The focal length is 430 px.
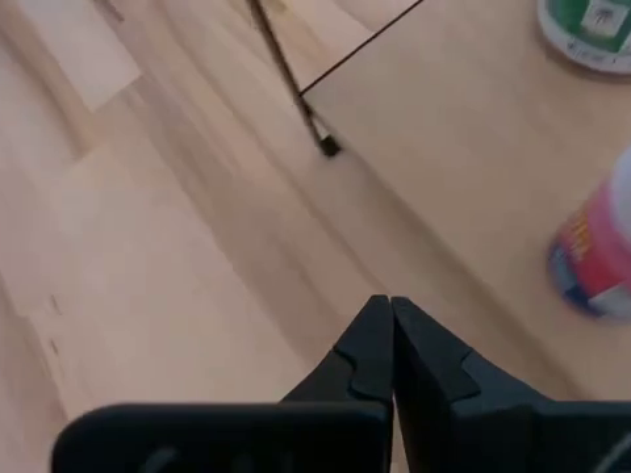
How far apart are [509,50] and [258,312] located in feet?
0.53

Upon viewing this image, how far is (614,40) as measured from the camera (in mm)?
135

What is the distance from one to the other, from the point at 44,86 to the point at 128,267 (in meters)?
0.16

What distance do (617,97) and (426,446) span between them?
0.505 feet

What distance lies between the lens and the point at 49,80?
30.2cm

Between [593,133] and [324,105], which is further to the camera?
[324,105]

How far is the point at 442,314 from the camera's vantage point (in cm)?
18.8

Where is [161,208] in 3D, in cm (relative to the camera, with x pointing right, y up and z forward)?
(-8.5, 1.6, 24.6)

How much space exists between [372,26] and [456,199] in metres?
0.14

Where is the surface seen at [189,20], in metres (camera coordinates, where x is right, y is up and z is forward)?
(-0.082, 0.142, 0.287)

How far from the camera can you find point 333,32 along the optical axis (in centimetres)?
25.4

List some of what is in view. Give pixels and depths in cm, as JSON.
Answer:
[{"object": "shelf board", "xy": [488, 145], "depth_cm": 16.1}]

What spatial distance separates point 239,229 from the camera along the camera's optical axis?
0.752ft

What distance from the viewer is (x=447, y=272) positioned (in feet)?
0.63

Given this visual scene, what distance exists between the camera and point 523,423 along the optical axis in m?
0.04

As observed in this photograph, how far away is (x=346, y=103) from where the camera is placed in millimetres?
183

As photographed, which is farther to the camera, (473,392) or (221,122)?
(221,122)

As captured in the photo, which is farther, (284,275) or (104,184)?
(104,184)
